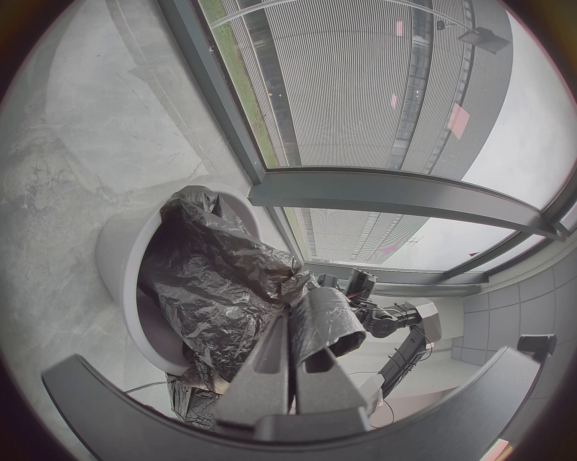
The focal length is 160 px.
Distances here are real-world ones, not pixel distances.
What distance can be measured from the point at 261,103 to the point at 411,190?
624mm

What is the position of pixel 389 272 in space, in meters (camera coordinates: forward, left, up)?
(1.684, -1.248, -0.497)

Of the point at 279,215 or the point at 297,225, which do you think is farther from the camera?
the point at 297,225

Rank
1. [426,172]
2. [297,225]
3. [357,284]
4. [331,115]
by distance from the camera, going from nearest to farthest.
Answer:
[357,284], [331,115], [426,172], [297,225]

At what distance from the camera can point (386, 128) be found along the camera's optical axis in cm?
38.9

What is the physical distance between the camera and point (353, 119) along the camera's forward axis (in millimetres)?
395

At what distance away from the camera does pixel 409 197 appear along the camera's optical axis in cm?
48.7

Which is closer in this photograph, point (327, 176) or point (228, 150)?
point (228, 150)

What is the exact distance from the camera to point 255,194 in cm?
62.9

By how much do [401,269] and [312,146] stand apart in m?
1.872

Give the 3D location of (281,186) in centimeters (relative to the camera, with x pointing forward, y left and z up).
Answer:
(61.3, 2.8, 18.4)

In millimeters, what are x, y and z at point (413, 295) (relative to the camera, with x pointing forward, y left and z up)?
(1801, -1822, -937)

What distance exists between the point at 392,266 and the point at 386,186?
1520 millimetres

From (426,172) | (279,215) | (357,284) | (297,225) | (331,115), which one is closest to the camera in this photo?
(357,284)

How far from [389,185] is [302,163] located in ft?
1.187

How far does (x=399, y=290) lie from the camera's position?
1771 millimetres

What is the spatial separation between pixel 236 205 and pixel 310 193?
1.308 feet

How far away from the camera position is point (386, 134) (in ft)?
1.341

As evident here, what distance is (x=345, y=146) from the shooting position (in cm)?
49.8

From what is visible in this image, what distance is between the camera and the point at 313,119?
1.405ft

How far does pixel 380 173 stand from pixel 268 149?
0.464m

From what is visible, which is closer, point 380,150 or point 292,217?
point 380,150

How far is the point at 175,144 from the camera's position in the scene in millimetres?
288
